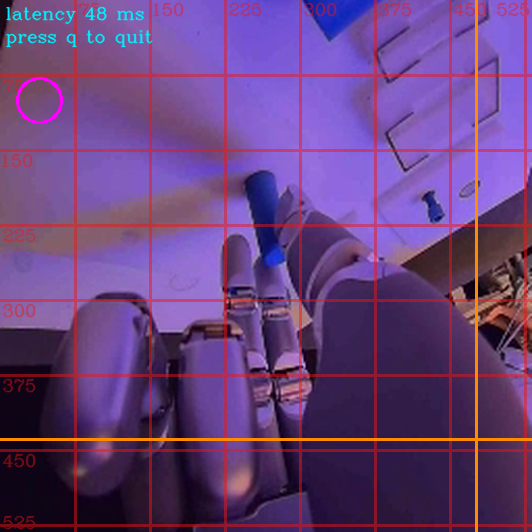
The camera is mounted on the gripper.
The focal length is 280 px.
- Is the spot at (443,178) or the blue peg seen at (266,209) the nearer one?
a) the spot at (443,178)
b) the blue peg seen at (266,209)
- b) the blue peg seen at (266,209)
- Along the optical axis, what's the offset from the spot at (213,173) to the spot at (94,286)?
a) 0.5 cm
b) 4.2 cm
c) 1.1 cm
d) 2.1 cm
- b) 4.2 cm
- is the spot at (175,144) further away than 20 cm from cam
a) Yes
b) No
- b) No
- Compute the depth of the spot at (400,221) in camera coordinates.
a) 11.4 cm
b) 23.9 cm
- b) 23.9 cm
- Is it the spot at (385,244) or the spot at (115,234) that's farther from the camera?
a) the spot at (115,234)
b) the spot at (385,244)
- b) the spot at (385,244)
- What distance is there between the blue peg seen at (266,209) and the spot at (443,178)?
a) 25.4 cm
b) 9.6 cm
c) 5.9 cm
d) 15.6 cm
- d) 15.6 cm
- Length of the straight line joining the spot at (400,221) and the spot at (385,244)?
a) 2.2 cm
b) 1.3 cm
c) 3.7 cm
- c) 3.7 cm
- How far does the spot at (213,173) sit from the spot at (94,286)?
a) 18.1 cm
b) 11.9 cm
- b) 11.9 cm
